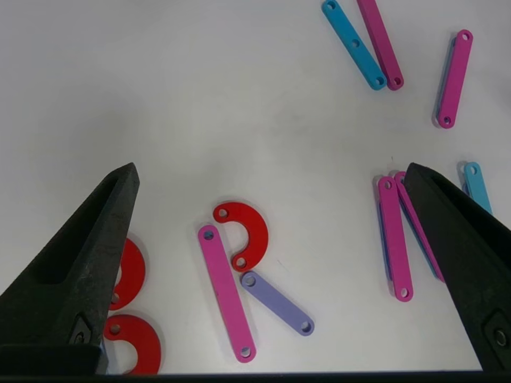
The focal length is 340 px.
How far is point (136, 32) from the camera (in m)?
0.35
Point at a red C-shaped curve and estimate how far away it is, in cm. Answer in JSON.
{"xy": [232, 211], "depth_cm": 33.8}
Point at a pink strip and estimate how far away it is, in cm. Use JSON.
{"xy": [223, 282], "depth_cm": 32.1}
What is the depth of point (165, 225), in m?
0.33
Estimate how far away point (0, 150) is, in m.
0.31
